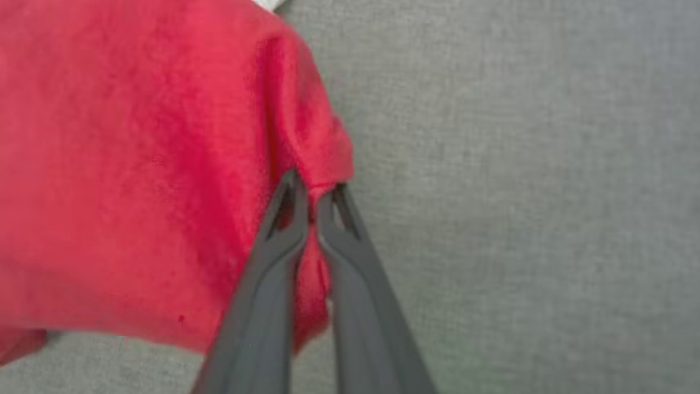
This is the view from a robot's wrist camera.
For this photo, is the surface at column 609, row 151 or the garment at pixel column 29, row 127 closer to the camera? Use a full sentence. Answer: In the comparison between the surface at column 609, row 151 and the garment at pixel column 29, row 127, the closer to the camera is the garment at pixel column 29, row 127.
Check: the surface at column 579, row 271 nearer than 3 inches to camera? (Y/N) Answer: N.
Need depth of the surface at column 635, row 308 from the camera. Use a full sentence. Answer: The estimated depth of the surface at column 635, row 308 from the camera is 6.5 inches.
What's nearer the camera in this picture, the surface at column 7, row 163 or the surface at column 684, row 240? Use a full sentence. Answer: Between the surface at column 7, row 163 and the surface at column 684, row 240, the one more in the foreground is the surface at column 7, row 163.
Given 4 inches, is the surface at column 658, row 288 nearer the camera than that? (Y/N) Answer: N.
